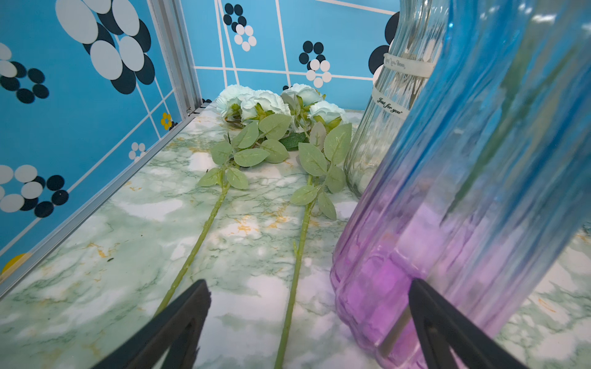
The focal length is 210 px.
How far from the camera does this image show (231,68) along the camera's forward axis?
1.456ft

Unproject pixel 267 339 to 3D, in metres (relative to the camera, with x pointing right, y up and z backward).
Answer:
(-0.027, -0.113, -0.150)

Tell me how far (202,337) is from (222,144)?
0.647 feet

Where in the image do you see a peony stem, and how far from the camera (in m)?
[299, 263], 0.189 m

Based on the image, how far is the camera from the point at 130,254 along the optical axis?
188mm

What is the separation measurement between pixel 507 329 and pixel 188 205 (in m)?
0.32

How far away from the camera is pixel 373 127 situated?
21.5 centimetres

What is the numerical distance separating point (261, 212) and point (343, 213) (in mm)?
95

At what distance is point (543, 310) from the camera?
0.18 metres

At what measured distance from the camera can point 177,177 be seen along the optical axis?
26.8 centimetres

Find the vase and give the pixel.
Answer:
(448, 207)

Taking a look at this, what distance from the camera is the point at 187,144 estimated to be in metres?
0.33

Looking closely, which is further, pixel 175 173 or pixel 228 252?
pixel 175 173

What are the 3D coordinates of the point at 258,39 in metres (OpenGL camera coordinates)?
(-0.094, 0.251, -0.414)

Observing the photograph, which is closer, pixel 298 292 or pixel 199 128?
pixel 298 292

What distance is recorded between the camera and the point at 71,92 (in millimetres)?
243

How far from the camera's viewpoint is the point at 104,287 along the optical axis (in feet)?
0.54

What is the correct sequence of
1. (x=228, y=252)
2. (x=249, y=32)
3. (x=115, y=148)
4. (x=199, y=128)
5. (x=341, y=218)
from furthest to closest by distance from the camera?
(x=249, y=32) > (x=199, y=128) > (x=115, y=148) > (x=341, y=218) > (x=228, y=252)

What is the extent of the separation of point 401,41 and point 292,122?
0.632 ft
